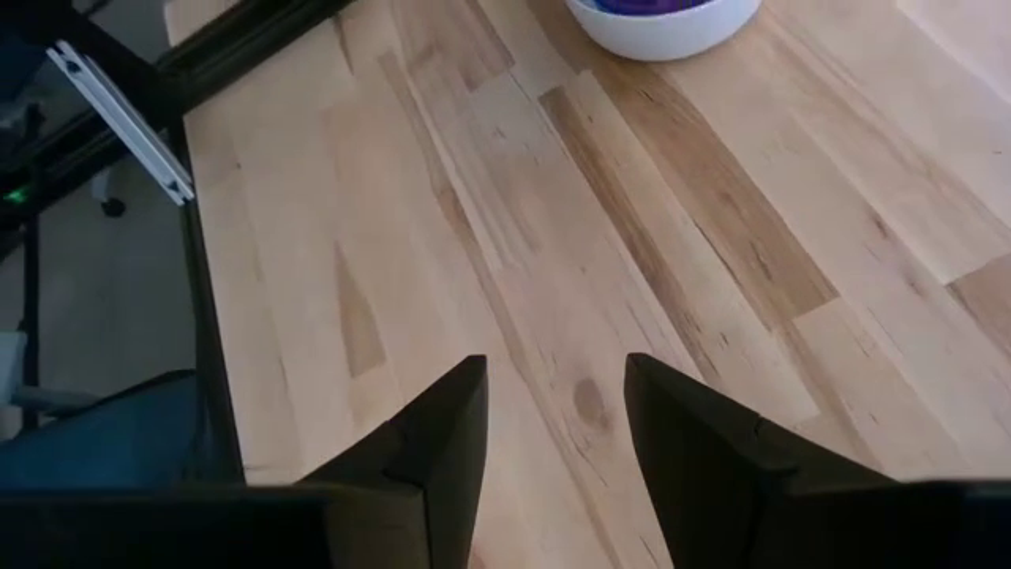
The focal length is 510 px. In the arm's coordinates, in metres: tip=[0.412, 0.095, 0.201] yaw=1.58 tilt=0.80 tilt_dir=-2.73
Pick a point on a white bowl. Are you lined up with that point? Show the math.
White bowl: pixel (664, 35)
Spot straight below the gripper: (673, 440)
Error right in the image ~ 0.025 m
Error up in the image ~ 0.247 m
Image right, in the arm's axes = (cos(yaw), sin(yaw)) = (cos(1.58), sin(1.58)) = (-0.009, 1.000)
Image up, in the arm's axes = (-sin(yaw), cos(yaw)) = (-1.000, -0.009)
Move = error right * image right + error up * image up = 0.025 * (-0.009, 1.000) + 0.247 * (-1.000, -0.009) = (-0.247, 0.023) m
New position = tip + move = (0.412, 0.095) + (-0.247, 0.023) = (0.165, 0.118) m
Distance to move = sqrt((-0.247)**2 + 0.023**2) = 0.248 m
Lined up (within 0.02 m)? 0.248 >= 0.02, so no
